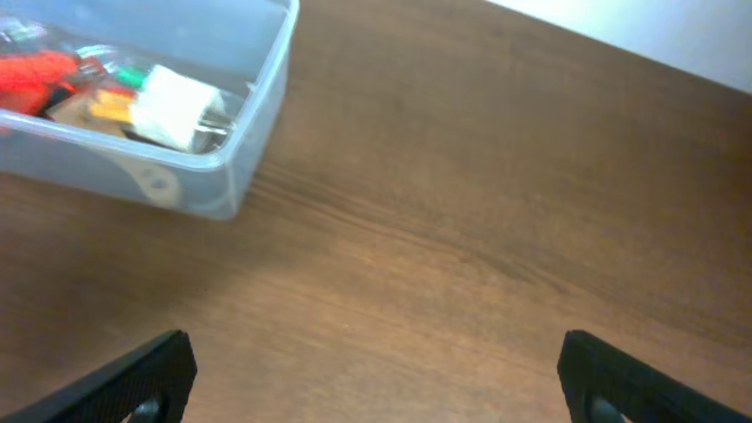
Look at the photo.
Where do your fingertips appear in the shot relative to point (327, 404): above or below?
Above
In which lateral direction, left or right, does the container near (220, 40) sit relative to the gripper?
Left
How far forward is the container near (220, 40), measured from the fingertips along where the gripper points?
31.4 cm
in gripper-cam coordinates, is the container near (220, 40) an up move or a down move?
Up
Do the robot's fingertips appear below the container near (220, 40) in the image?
Yes
